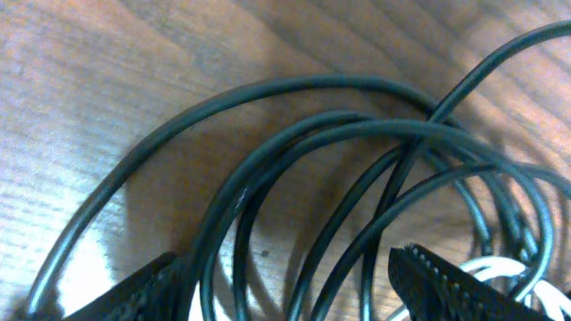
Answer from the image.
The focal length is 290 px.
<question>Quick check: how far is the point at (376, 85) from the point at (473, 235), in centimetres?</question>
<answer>7.8 cm.</answer>
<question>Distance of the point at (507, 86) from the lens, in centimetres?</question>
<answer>11.4 cm.</answer>
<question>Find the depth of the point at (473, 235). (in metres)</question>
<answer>0.122 m.</answer>
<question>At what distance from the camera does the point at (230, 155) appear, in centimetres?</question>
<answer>9.4 cm.</answer>
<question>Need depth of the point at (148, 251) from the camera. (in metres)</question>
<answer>0.094 m.</answer>
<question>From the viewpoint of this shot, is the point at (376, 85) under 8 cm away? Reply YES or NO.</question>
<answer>NO.</answer>
